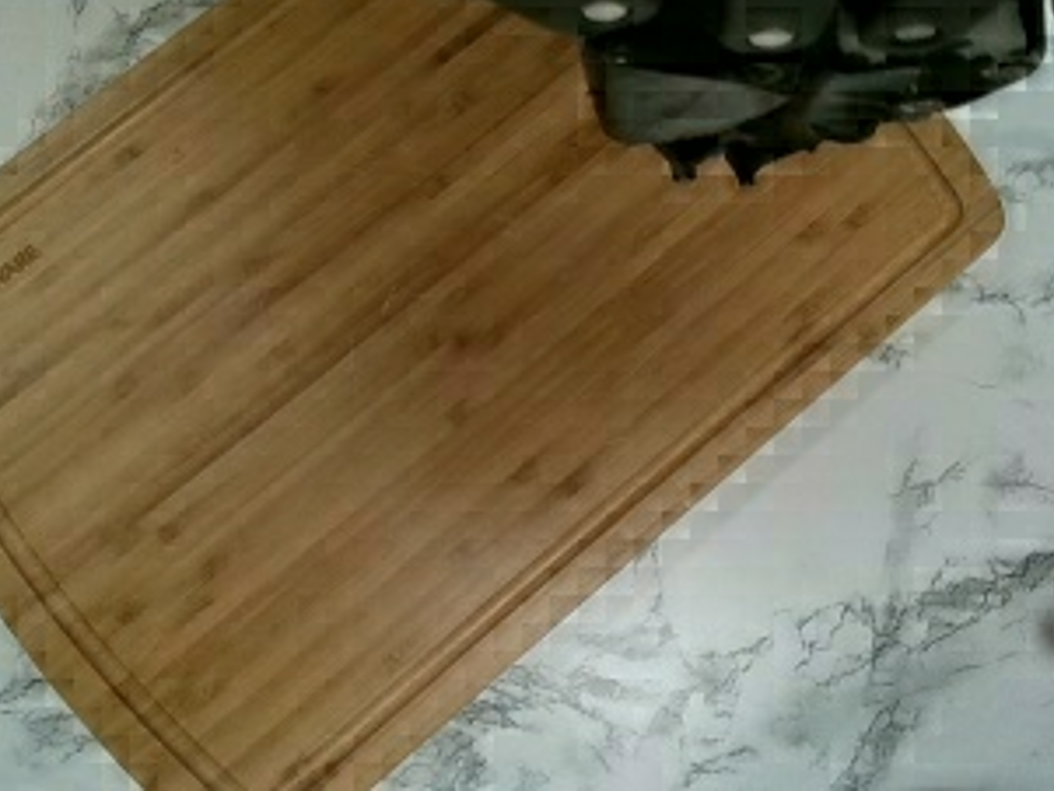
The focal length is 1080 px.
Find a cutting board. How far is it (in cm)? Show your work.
Pixel: (344, 425)
Endpoints: (181, 33), (630, 556)
Span in the image = sqrt((630 - 181)**2 + (556 - 33)**2) = 689 px
Actual span ~ 29.2 cm
Depth = focal length * actual span / span in the image = 1080 * 29.2 / 689 = 45.8 cm
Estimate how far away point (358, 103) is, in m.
0.458
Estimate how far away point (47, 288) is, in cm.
44.6
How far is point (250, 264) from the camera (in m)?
0.445
